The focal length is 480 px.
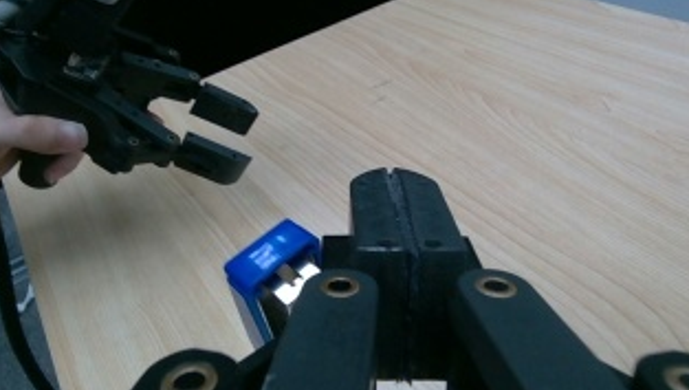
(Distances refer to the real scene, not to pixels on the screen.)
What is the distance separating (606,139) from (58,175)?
14.38 inches

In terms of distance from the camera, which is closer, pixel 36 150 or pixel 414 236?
pixel 414 236

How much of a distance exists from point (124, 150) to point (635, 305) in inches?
10.83

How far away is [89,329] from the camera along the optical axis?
0.923 ft

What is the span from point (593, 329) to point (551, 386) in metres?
0.221

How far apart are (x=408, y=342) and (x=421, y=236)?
0.058ft

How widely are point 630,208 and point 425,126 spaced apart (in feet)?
0.517

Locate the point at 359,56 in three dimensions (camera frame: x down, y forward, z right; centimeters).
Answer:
(-14.4, 49.0, 1.6)

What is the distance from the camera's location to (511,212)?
0.305 metres

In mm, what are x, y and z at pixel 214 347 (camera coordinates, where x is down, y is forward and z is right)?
(82, 262, -70)

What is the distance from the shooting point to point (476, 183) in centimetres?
32.9

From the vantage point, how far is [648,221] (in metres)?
0.285

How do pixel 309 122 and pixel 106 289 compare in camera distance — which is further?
pixel 309 122

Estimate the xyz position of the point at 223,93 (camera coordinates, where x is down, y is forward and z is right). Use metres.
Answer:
(-0.067, 0.314, -0.080)

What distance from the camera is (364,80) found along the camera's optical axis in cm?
45.3

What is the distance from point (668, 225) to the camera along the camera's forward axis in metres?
0.281

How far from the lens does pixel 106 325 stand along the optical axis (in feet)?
0.924

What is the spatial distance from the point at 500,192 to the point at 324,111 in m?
0.174

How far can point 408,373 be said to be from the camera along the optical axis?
0.081m

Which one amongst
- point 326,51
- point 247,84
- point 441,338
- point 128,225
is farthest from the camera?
point 326,51

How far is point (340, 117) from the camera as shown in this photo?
410mm

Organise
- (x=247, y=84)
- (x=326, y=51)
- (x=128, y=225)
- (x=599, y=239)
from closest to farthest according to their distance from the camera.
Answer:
(x=599, y=239), (x=128, y=225), (x=247, y=84), (x=326, y=51)

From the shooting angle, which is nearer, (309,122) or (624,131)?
(624,131)
